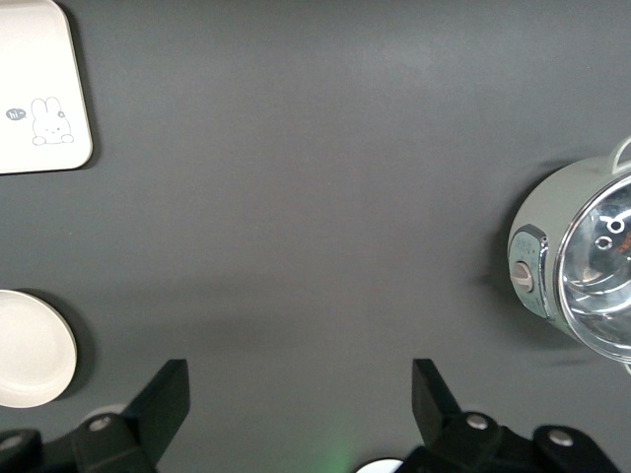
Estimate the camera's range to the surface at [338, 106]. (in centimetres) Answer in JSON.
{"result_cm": 52.6}
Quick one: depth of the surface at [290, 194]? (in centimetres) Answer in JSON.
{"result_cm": 55.3}
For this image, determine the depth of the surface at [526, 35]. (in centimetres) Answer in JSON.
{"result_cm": 50.3}
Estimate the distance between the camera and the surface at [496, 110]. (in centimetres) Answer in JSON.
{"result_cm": 52.4}
